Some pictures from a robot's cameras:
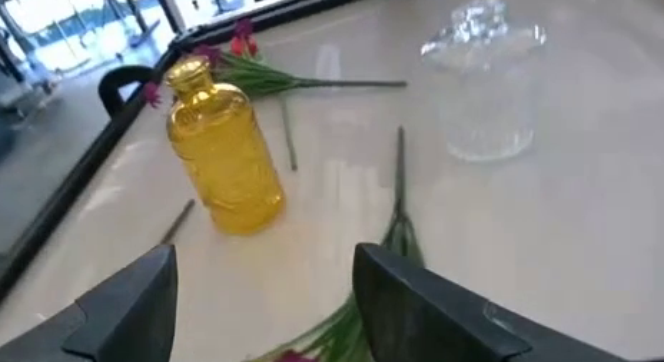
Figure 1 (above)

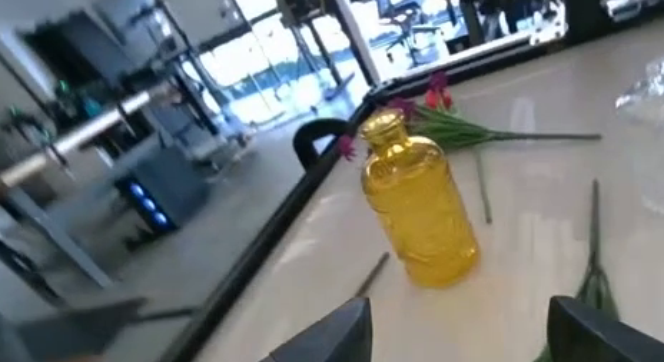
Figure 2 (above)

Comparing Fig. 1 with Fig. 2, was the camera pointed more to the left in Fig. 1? no
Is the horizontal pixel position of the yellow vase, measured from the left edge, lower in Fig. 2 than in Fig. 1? no
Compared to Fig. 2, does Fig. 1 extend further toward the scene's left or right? right
